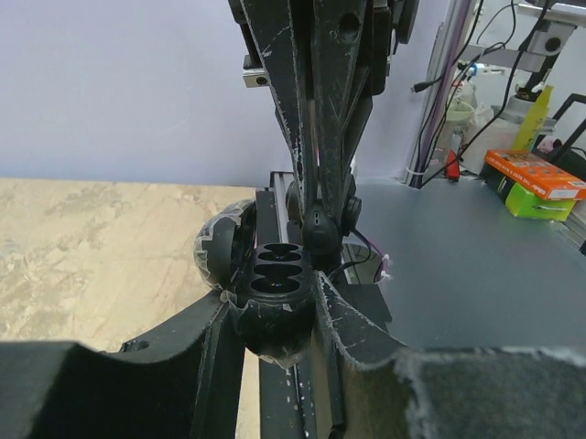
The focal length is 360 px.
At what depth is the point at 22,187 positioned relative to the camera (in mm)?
618

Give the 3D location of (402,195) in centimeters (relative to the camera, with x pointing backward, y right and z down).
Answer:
(-72.0, 20.9, -5.5)

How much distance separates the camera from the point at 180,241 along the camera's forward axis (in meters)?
0.533

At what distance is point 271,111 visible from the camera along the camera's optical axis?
67.3 cm

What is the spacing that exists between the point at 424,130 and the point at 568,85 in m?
1.494

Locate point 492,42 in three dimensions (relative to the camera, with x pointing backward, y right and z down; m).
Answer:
(-0.658, 0.360, -0.336)

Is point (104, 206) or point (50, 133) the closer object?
point (104, 206)

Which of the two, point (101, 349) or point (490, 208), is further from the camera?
point (490, 208)

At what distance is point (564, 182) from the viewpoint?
2.114 feet

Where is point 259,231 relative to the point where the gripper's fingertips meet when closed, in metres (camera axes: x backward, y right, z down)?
(-0.435, -0.056, -0.009)

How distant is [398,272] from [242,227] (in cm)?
42.6

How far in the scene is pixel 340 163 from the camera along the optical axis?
0.150 m

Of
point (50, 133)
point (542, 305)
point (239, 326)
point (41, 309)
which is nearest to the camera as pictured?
point (239, 326)

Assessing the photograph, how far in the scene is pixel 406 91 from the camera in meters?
0.679

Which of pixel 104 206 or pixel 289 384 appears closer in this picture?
pixel 289 384

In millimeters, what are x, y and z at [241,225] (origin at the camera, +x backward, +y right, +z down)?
(-125, -20, 1)

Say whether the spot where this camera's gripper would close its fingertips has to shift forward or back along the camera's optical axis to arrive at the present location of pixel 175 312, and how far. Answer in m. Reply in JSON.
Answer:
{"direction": "forward", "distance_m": 0.272}

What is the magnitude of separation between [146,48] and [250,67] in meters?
0.504

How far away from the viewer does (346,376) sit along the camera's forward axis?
0.042 meters

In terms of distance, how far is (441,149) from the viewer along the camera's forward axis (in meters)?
0.774

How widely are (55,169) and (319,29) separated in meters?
0.734

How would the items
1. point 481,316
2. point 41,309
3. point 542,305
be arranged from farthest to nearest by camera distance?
point 542,305, point 481,316, point 41,309

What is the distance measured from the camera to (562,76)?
1.679m

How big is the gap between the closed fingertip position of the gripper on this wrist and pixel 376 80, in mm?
113

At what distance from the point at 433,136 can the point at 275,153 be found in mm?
318

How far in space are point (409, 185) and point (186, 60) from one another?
0.497 metres

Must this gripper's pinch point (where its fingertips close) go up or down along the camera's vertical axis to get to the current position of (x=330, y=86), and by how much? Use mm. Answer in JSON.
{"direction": "up", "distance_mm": 77}
